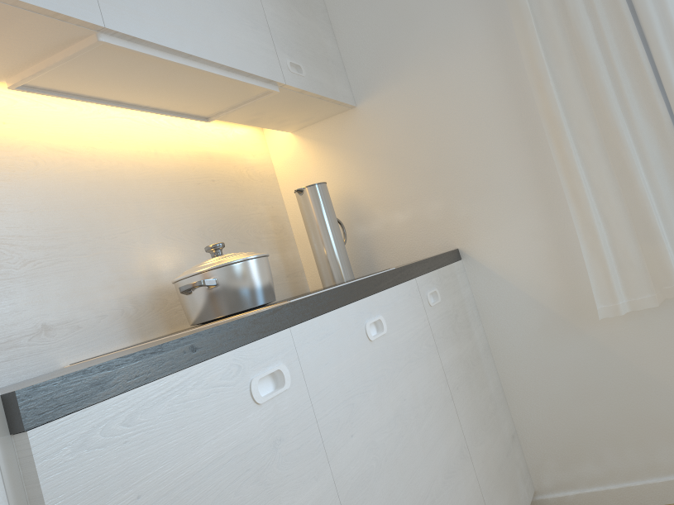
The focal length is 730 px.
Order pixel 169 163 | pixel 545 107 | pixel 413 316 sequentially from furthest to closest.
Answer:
pixel 545 107 → pixel 169 163 → pixel 413 316

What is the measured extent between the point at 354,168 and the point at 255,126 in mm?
417

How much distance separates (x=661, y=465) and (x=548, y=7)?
4.90 ft

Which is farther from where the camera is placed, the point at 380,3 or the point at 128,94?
the point at 380,3

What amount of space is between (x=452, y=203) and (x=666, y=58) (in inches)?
31.4

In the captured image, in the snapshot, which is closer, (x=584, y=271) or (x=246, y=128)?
(x=584, y=271)

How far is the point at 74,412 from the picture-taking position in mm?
783

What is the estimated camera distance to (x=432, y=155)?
2.57 metres

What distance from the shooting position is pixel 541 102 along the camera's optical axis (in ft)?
7.74

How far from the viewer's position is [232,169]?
2499 millimetres

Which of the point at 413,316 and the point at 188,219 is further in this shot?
the point at 188,219

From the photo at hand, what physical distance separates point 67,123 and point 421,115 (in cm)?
126

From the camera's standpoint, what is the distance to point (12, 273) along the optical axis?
4.93ft

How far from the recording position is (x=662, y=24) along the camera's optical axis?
7.19 ft

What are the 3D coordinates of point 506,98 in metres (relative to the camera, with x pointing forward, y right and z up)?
(2.46, 0.57, 0.52)

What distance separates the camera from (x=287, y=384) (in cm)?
120

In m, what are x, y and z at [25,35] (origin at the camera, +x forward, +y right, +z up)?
(1.29, -0.57, 0.39)

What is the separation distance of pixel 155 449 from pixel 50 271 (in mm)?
862

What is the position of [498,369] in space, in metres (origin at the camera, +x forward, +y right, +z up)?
(2.55, 0.55, -0.40)

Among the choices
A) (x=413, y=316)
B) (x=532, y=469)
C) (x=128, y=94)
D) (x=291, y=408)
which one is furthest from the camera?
(x=532, y=469)

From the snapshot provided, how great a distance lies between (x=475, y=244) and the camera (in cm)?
254

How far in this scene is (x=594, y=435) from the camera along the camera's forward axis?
245 cm

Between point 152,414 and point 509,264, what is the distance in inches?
71.6
